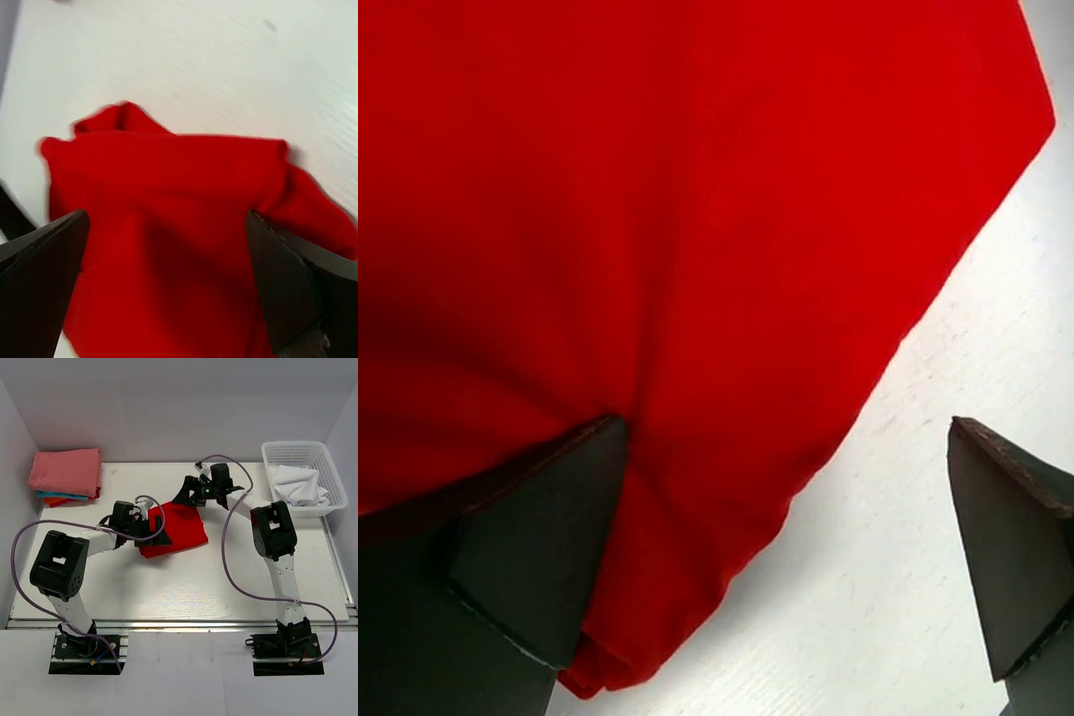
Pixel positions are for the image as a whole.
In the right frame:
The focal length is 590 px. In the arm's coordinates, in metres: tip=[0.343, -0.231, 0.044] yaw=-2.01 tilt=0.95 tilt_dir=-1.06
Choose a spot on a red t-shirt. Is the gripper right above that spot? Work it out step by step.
Red t-shirt: pixel (666, 224)
Spot straight below the gripper: (730, 411)
Gap right in the image ≈ -0.018 m
Gap up in the image ≈ 0.051 m
Image right, in the arm's axes = (cos(yaw), sin(yaw)) = (cos(-2.01), sin(-2.01)) = (-0.425, -0.905)
Image up, in the arm's axes = (-sin(yaw), cos(yaw)) = (0.905, -0.425)
Move = gap right × image right + gap up × image up = -0.018 × (-0.425, -0.905) + 0.051 × (0.905, -0.425) = (0.054, -0.005) m
New position = tip + move = (0.343, -0.231) + (0.054, -0.005) = (0.397, -0.236) m
Distance to move = √(0.054² + (-0.005)²) = 0.054 m
Lined up (within 0.02 m)? 0.054 ≥ 0.02, so no
